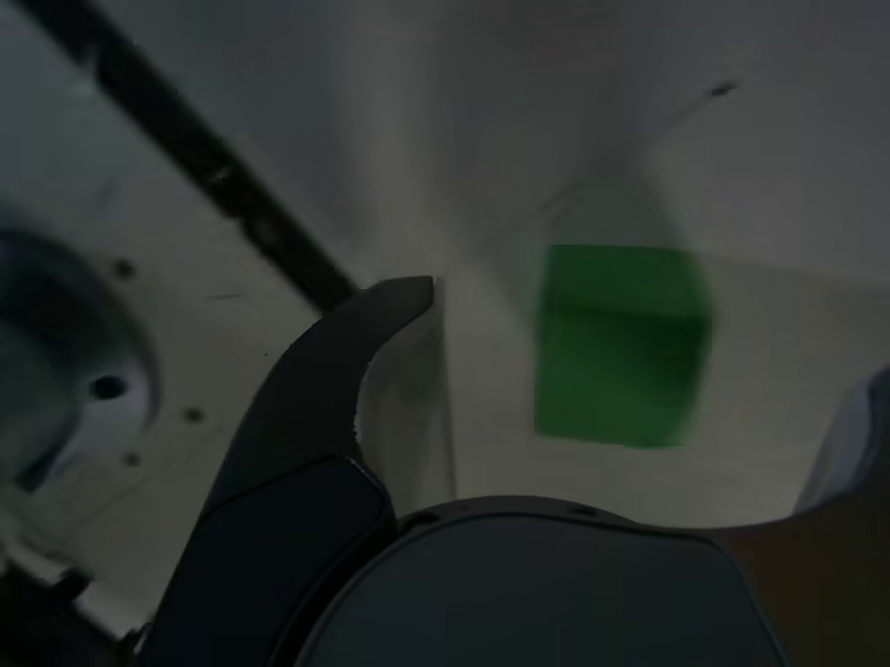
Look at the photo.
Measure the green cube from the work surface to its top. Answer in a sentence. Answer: Its top is 1.6 inches up.
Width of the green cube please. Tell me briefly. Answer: roughly 1.5 inches
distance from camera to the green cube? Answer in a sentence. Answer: It's 5.1 inches away.
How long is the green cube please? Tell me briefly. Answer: around 2.2 inches
